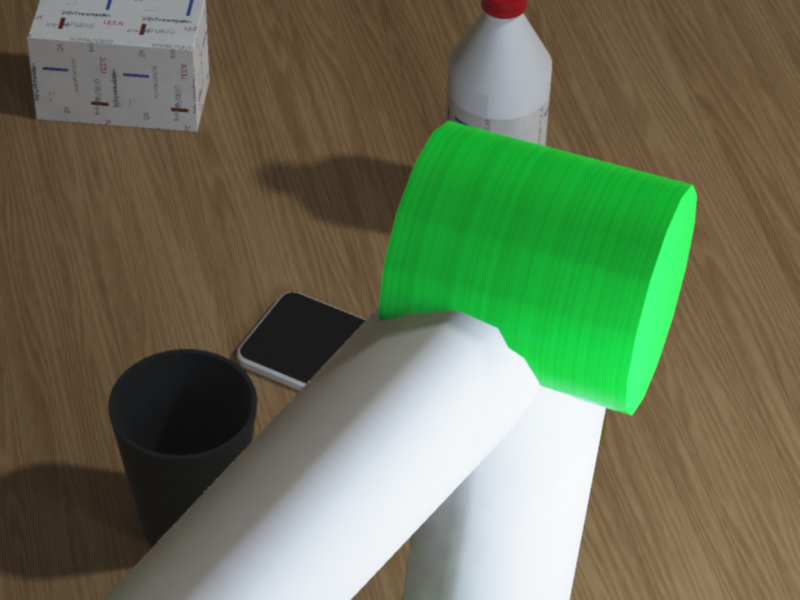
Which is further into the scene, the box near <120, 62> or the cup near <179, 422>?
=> The box.
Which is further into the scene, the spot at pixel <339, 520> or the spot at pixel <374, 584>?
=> The spot at pixel <374, 584>.
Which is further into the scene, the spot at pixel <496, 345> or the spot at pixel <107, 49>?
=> The spot at pixel <107, 49>.
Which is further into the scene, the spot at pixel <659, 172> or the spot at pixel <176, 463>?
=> The spot at pixel <659, 172>.
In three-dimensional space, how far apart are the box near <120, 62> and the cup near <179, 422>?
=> Approx. 0.34 m.
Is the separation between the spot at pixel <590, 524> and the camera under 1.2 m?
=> No.
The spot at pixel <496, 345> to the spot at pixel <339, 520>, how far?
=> Approx. 0.10 m.
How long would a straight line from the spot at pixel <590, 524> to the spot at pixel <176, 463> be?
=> Approx. 0.27 m.
